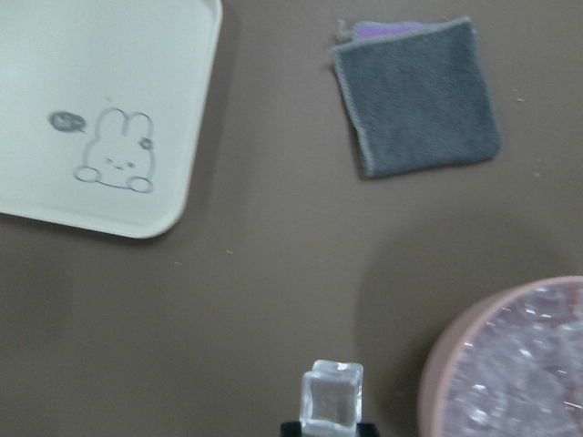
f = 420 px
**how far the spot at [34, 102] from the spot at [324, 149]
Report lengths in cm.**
About 23.6 cm

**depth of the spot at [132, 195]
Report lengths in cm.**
About 33.4 cm

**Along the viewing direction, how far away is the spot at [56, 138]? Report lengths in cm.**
About 33.3 cm

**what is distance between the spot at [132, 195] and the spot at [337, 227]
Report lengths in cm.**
About 16.7 cm

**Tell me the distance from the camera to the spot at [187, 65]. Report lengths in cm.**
About 34.8 cm

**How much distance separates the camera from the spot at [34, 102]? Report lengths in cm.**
About 33.4 cm

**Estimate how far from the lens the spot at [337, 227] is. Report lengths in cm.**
About 34.9 cm

